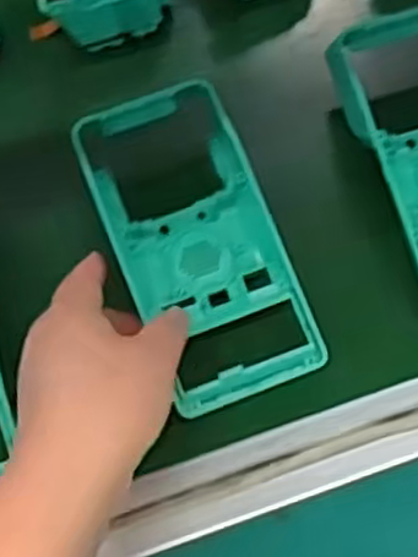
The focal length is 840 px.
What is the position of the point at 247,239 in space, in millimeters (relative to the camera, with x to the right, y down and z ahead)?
(21, -21, 453)

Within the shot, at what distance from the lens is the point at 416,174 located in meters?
0.458

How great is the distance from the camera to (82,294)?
0.392 metres

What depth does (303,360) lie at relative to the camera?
0.416 meters

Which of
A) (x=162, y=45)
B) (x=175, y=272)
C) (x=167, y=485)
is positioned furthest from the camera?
(x=162, y=45)

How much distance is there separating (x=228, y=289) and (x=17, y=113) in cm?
21.4

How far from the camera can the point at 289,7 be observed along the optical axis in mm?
580

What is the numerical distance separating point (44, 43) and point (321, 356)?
308mm

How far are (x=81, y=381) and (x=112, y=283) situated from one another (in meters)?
0.098

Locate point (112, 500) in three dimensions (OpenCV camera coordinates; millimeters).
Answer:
(-38, 88, 329)

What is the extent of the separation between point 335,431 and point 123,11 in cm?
31.0

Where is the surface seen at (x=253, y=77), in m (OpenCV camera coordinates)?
(0.028, -0.126, 0.538)

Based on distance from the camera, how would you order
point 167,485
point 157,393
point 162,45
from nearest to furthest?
1. point 157,393
2. point 167,485
3. point 162,45

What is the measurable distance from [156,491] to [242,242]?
0.462 ft

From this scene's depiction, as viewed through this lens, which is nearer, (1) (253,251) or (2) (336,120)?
(1) (253,251)

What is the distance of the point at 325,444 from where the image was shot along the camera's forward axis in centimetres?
39.3

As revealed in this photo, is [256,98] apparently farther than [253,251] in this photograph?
Yes

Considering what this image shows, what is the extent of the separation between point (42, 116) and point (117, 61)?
6.2cm

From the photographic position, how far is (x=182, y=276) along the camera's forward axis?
444mm

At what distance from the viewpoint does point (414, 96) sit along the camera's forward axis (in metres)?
0.525

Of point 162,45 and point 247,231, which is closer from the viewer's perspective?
point 247,231

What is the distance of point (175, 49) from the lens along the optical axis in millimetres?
560

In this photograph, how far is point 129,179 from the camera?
1.756ft
